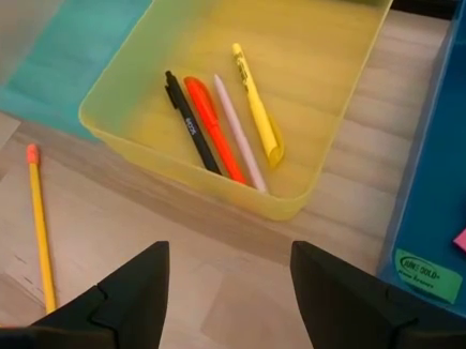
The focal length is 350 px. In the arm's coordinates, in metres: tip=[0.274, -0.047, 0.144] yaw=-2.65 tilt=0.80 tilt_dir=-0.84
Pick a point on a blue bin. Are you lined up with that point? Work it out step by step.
Blue bin: at (463, 161)
Spot straight below the gripper: (271, 304)
Error right in the picture ≈ 0.153 m
Error up in the picture ≈ 0.103 m
Picture right, in the arm's axes = (cos(yaw), sin(yaw)) = (cos(-2.65), sin(-2.65)) = (-0.882, -0.472)
Picture up, in the arm's axes = (-sin(yaw), cos(yaw)) = (0.472, -0.882)
Move = error right × picture right + error up × picture up = 0.153 × (-0.882, -0.472) + 0.103 × (0.472, -0.882) = (-0.086, -0.163) m
New position = tip + move = (0.274, -0.047) + (-0.086, -0.163) = (0.188, -0.210) m
Length of the move = √((-0.086)² + (-0.163)²) = 0.184 m
Lined up (within 0.02 m)? 0.184 ≥ 0.02, so no
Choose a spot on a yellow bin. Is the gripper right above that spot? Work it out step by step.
Yellow bin: at (184, 64)
Spot straight below the gripper: (271, 304)
Error right in the picture ≈ -0.070 m
Error up in the picture ≈ 0.237 m
Picture right, in the arm's axes = (cos(yaw), sin(yaw)) = (cos(-2.65), sin(-2.65)) = (-0.882, -0.472)
Picture up, in the arm's axes = (-sin(yaw), cos(yaw)) = (0.472, -0.882)
Move = error right × picture right + error up × picture up = -0.070 × (-0.882, -0.472) + 0.237 × (0.472, -0.882) = (0.174, -0.176) m
New position = tip + move = (0.274, -0.047) + (0.174, -0.176) = (0.448, -0.223) m
Length of the move = √(0.174² + (-0.176)²) = 0.247 m
Lined up (within 0.02 m)? 0.247 ≥ 0.02, so no
